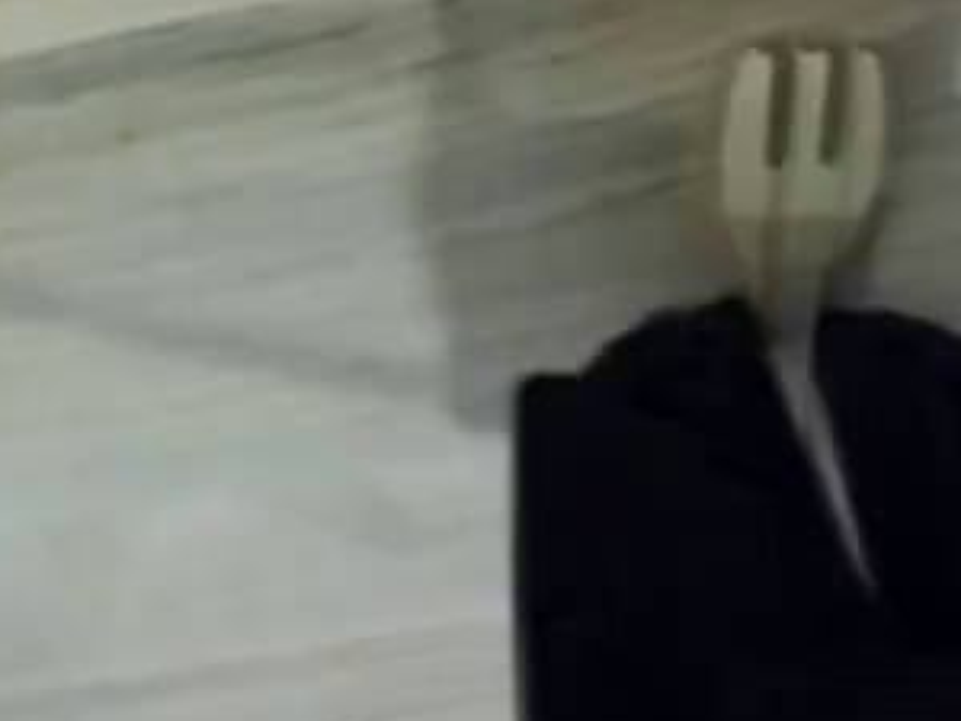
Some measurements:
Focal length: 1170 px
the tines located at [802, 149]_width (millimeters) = 28
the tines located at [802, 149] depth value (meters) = 0.187
